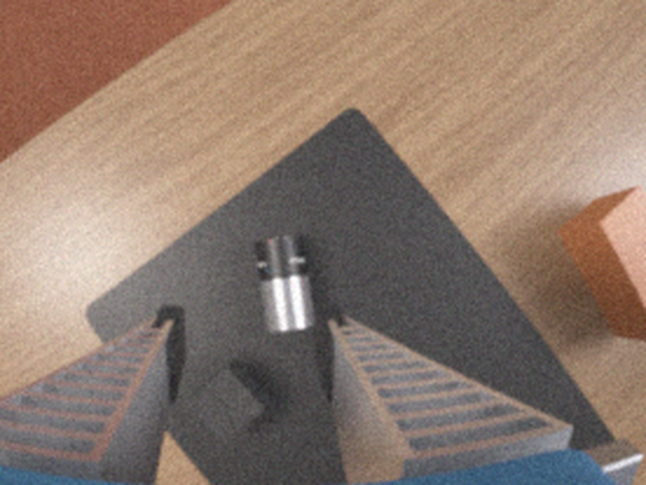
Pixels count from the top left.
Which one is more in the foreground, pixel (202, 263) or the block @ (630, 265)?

Closer: the block @ (630, 265)

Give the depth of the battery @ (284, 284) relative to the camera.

Maybe 0.340 meters.

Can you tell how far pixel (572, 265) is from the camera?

I'd estimate 0.382 meters.

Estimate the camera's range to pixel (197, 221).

Around 0.373 meters.

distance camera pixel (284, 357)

Its depth is about 0.371 meters.

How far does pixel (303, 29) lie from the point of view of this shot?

It's roughly 0.383 meters from the lens.

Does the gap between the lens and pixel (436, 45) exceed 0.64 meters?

No.

